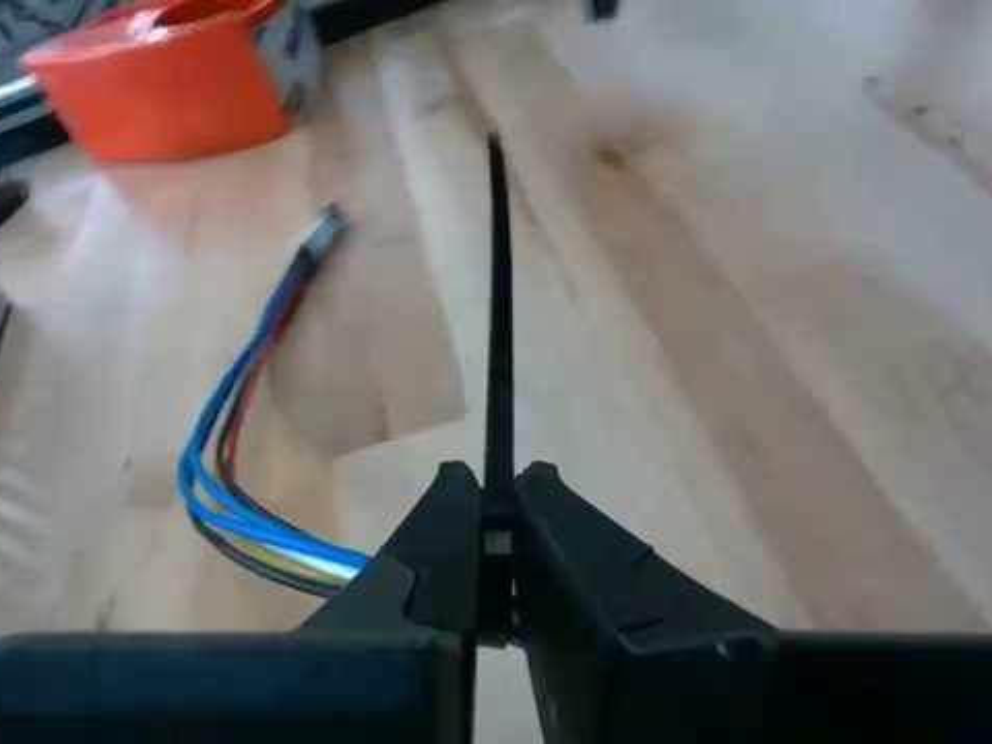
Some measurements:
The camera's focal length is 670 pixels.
Please say distance from gripper finger tip until the small connector at pixel (323, 234).
A. 195 mm B. 112 mm C. 340 mm

A. 195 mm

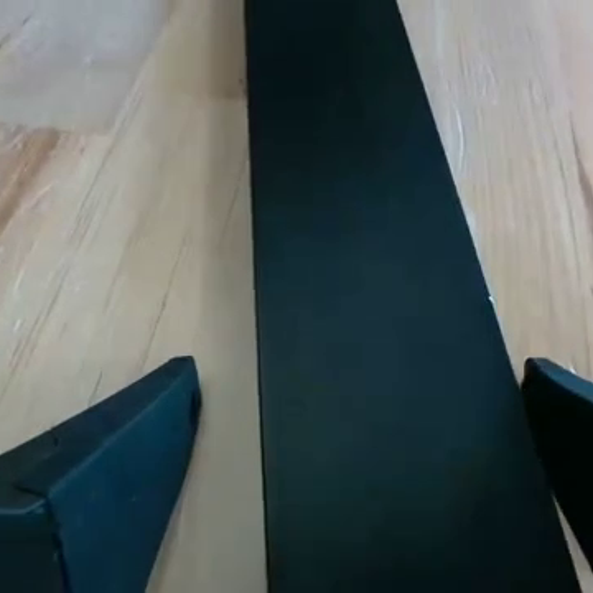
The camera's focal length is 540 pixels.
Please say distance from gripper finger tip until the strip at pixel (361, 297).

19 mm

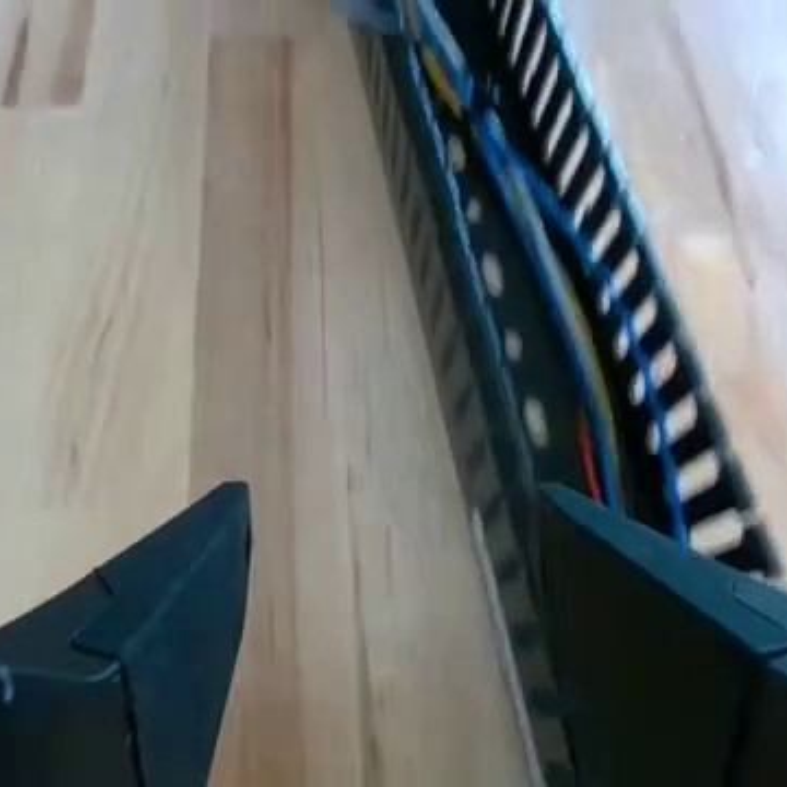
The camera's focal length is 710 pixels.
Please say distance from gripper finger tip until the slotted strip at pixel (508, 285).
A. 49 mm B. 215 mm C. 80 mm D. 131 mm

D. 131 mm

